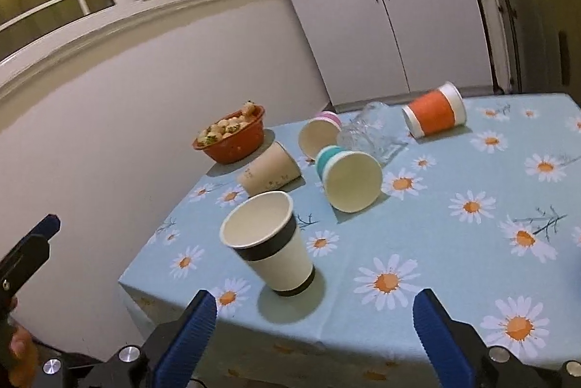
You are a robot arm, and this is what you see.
Question: Would the orange cup at column 438, row 110 need a longer hook than the black-banded white cup at column 276, row 253 to pull it in to the camera?
Answer: yes

Question: Suppose this picture is shown in an ordinary, unmirrored preview. Does the black-banded white cup at column 276, row 253 appear on the left or right side of the orange cup at column 438, row 110?
Answer: left

Question: Trimming the image upward from its lower edge, which of the orange cup at column 438, row 110 or the black-banded white cup at column 276, row 253 is the last to be trimmed off?
Answer: the orange cup

Question: Someone behind the camera is looking at the orange cup at column 438, row 110. Which way should they turn their head to see the black-banded white cup at column 276, row 253, left or right?
Answer: left

